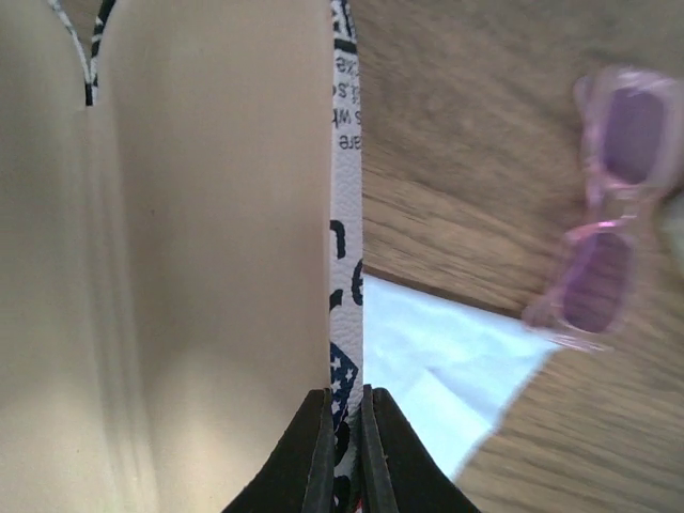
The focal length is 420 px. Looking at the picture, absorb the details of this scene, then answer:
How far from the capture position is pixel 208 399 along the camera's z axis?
0.179 metres

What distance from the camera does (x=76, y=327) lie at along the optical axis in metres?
0.188

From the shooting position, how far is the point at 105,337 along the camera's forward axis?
0.190 m

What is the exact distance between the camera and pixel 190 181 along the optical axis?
176 millimetres

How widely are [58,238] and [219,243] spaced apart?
3.07 inches

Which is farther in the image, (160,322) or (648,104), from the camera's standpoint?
(648,104)

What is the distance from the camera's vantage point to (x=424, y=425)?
0.715 feet

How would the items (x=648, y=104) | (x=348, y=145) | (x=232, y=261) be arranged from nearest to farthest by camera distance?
(x=348, y=145) → (x=232, y=261) → (x=648, y=104)

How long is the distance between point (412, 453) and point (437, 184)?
0.558 feet

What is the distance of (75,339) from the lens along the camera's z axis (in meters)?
0.188

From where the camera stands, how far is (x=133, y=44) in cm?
17.6

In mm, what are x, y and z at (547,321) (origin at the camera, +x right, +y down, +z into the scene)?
(106, 32, 220)

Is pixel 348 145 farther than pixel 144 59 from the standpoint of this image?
No

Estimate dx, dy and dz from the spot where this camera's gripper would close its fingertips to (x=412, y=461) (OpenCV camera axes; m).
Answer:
(0.009, -0.006, -0.035)

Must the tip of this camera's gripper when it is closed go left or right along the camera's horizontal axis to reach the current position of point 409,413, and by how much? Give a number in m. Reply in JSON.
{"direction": "right", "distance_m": 0.032}

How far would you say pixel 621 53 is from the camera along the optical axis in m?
0.231

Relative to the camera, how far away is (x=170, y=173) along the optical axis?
17.9cm

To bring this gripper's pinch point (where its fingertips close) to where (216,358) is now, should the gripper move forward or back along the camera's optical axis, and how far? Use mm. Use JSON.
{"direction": "forward", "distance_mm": 81}

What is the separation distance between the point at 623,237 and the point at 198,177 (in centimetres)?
23.0

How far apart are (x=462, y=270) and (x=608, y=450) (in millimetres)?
141

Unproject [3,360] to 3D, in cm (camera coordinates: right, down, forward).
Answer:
(-14.8, 4.3, 17.9)

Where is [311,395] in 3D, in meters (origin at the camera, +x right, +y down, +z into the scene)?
(-0.007, 0.028, 0.087)

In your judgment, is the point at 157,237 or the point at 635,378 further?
the point at 635,378

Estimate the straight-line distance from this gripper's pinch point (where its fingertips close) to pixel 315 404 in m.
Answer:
0.016

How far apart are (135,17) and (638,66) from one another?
261 millimetres

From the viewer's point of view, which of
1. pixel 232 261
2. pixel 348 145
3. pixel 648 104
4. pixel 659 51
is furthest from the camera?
pixel 659 51

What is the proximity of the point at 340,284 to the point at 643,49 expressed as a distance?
25.7 cm
